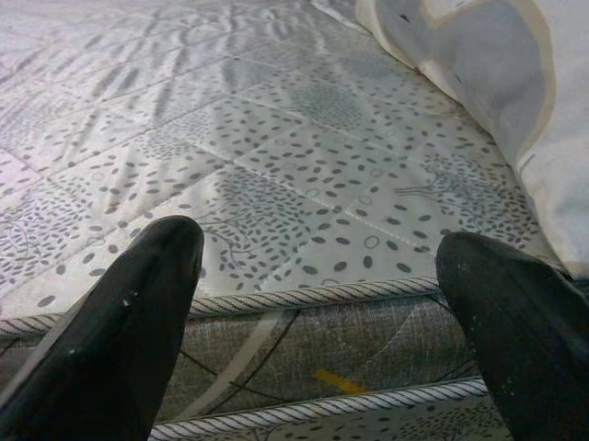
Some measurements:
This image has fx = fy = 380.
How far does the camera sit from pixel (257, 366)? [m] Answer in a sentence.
The distance from the camera to pixel (257, 366) is 0.194 m.
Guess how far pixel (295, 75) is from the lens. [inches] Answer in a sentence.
Seen from the camera, pixel (295, 75) lies at a depth of 17.5 in.
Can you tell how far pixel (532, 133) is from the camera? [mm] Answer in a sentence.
From the lens, pixel (532, 133) is about 237 mm away.
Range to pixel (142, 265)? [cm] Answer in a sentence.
Pixel (142, 265) appears at a camera distance of 7.2 cm.
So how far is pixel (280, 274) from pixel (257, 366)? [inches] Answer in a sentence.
Taking depth into account, pixel (280, 274) and pixel (257, 366) are 1.9 in apart.
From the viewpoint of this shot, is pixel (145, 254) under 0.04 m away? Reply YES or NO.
NO
